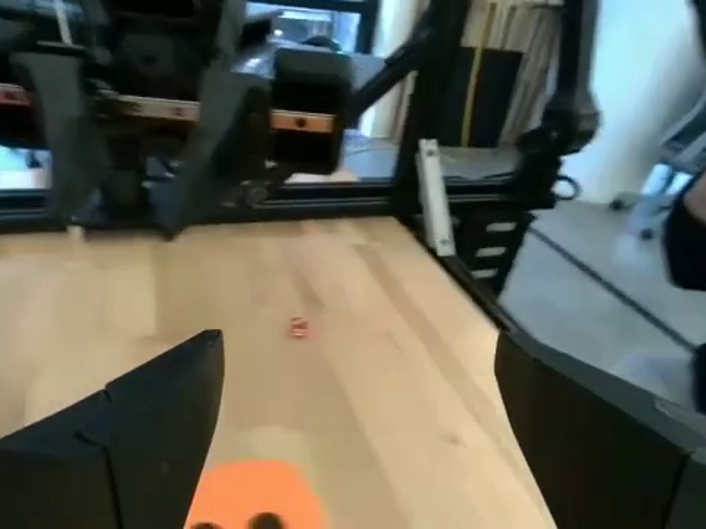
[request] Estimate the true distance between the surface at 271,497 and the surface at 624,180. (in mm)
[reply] around 3462 millimetres
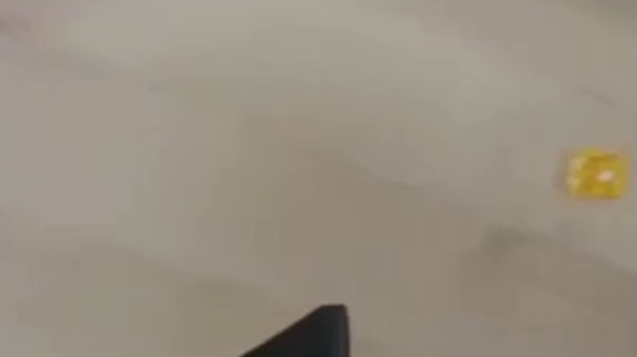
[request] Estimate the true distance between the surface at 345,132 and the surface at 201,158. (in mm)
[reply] around 42 millimetres
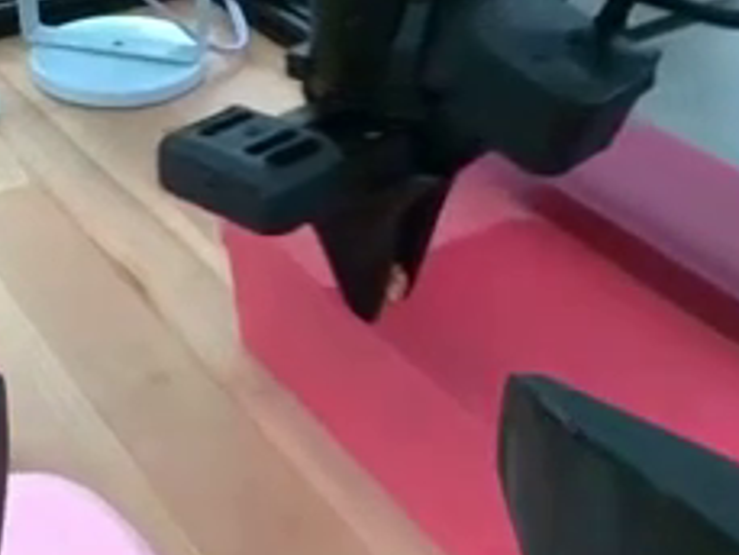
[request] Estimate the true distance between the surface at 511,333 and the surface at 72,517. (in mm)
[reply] around 244 millimetres
